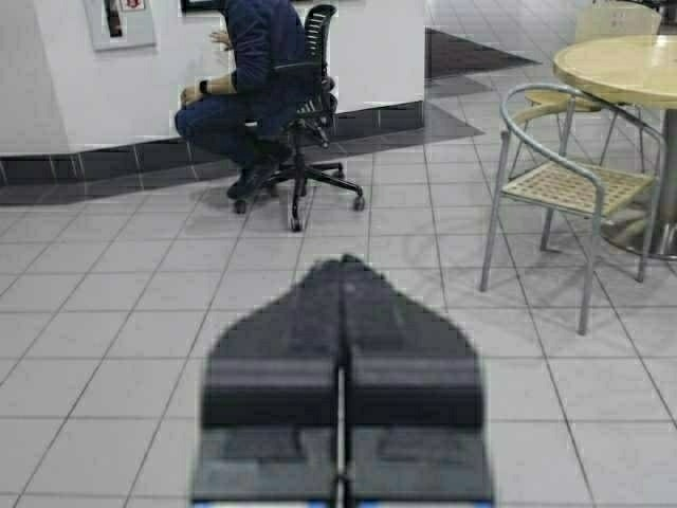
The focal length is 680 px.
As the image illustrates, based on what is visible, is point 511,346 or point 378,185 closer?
point 511,346

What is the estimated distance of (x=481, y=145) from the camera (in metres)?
3.58

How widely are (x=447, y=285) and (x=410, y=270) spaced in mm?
163

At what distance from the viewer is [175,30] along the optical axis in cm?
315.1

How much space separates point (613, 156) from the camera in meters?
3.43

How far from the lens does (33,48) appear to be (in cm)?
300.8

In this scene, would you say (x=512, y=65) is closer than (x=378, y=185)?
No

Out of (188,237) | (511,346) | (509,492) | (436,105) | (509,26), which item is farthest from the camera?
(509,26)

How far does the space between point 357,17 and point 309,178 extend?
101.5 centimetres

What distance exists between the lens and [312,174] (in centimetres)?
295.9

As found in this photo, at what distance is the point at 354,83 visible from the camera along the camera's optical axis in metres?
3.60

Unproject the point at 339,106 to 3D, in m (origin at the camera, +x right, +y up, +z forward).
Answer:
(-0.162, 0.683, 3.636)

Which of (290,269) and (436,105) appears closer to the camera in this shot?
(290,269)

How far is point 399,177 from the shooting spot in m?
3.24

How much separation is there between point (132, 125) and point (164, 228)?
700 mm

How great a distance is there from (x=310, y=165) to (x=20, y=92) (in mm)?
1348

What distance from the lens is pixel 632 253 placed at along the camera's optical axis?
2.53 metres

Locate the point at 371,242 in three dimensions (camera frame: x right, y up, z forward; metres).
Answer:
(0.009, -0.030, 2.676)

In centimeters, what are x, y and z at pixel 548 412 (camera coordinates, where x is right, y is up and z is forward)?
(47.2, -46.9, 181.0)

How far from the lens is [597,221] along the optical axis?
1.95 m

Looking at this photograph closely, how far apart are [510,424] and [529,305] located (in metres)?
0.57

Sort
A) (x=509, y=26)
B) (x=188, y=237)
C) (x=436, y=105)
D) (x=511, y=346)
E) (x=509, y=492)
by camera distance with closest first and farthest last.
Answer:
1. (x=509, y=492)
2. (x=511, y=346)
3. (x=188, y=237)
4. (x=436, y=105)
5. (x=509, y=26)

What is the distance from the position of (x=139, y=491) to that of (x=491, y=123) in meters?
2.87
